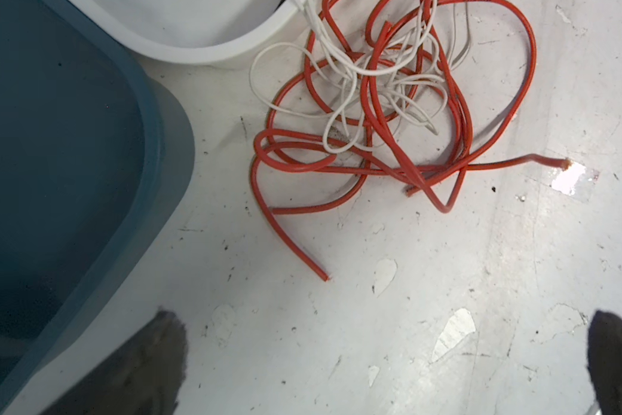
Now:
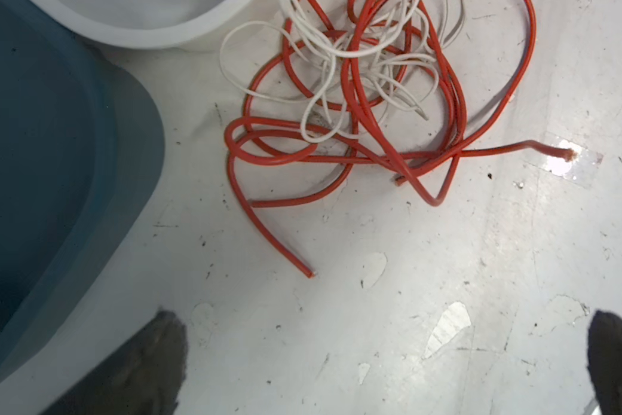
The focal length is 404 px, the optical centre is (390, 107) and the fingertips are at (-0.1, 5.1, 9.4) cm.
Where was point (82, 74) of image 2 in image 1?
[134, 83]
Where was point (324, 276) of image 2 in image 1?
[338, 281]
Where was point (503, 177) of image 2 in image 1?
[506, 191]
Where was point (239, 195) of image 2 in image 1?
[260, 202]
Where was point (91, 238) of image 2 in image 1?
[136, 233]
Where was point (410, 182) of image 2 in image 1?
[422, 191]
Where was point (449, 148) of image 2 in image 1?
[456, 162]
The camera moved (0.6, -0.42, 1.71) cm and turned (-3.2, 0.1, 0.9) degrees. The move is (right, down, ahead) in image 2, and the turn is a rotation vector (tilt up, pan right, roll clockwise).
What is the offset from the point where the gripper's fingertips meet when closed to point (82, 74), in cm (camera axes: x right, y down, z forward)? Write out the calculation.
In image 1: (134, 83)
Lens distortion: small
With the camera's turn undone = (134, 83) rotated by (3.2, -0.1, -0.9) degrees = (131, 64)
Shift in x = 131 - 82 = 49 px
Pixels from centre = 131 - 390 = -259 px
Depth = (focal length · move right - pixels from centre · move ahead) / shift = (404 · 0.6 - (-259) · 1.71) / 49 = (242.4 - (-442.89)) / 49 = 685.29 / 49 = 14.0 cm
Right of the camera = (x - centre x) · depth / focal length = (82 - 390) · 14.0 / 404 = -10.7 cm
Down from the camera = (y - centre y) · depth / focal length = (74 - 107) · 14.0 / 404 = -1.1 cm
Offset = (right, down, depth) - fingertips = (-10.7, -1.1, 14.0) - (-0.1, 5.1, 9.4) = (-10.6, -6.2, 4.6) cm
Would closing now pinch that exact spot? no
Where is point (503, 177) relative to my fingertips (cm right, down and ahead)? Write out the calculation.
In image 1: (506, 191)
Lens distortion: small, but non-square pixels can throw off triangulation
Depth by eye ≈ 20.7 cm
Right of the camera ≈ 5.8 cm
Down from the camera ≈ 3.4 cm
Offset = (right, down, depth) - fingertips = (5.8, 3.4, 20.7) - (-0.1, 5.1, 9.4) = (5.9, -1.7, 11.3) cm
Would closing now pinch that exact spot? no
